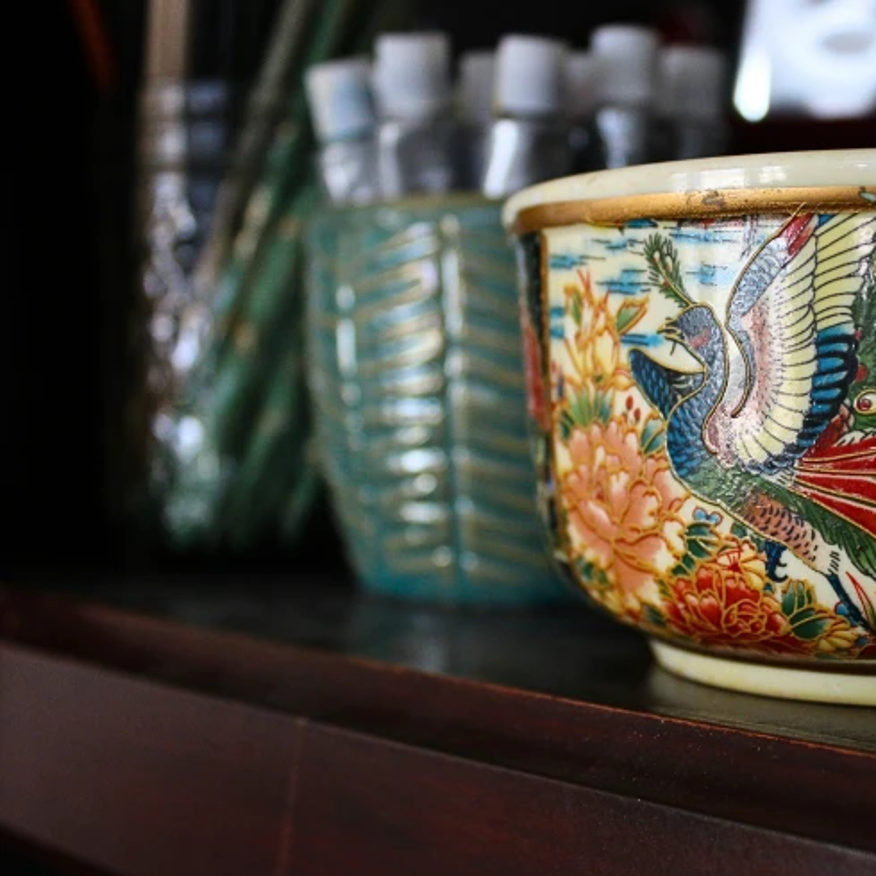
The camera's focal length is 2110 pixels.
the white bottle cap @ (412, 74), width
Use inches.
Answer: 0.6 in
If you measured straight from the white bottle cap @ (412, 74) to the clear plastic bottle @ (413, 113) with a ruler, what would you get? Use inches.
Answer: 0.4 in
